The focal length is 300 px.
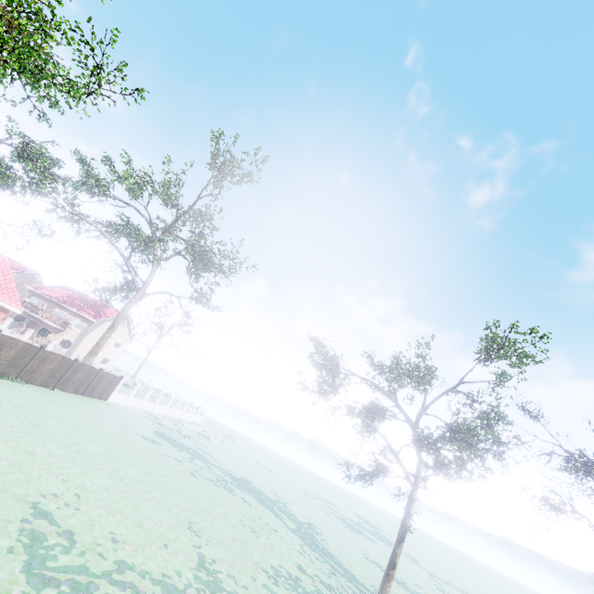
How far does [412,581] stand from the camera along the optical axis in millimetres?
21922

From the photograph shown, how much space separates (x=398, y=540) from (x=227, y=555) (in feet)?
30.1

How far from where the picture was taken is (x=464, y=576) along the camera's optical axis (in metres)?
36.3

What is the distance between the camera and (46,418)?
1562 cm

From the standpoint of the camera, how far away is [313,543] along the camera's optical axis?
18375mm

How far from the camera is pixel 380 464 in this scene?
19516mm

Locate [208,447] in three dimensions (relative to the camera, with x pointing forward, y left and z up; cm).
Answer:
(3306, 987, -1679)

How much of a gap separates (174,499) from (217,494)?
4.87 metres

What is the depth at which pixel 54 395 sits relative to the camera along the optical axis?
67.9ft

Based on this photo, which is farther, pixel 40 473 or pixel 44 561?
pixel 40 473

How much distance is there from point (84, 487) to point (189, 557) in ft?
14.8

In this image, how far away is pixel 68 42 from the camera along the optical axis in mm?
16281

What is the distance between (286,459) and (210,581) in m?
71.4

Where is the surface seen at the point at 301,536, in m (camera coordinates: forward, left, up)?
(18.33, -0.26, -14.81)

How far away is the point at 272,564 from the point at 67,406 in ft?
54.5

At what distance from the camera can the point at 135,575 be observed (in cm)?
764

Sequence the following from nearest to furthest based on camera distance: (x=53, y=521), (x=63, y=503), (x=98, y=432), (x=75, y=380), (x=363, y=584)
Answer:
(x=53, y=521) → (x=63, y=503) → (x=363, y=584) → (x=98, y=432) → (x=75, y=380)

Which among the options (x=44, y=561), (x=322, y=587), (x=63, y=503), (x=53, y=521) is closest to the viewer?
(x=44, y=561)

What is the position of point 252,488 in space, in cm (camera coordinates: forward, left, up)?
(2381, 353, -1537)

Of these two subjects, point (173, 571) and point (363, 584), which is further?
point (363, 584)

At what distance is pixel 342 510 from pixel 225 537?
32.6m

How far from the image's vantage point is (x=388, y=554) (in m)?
26.8
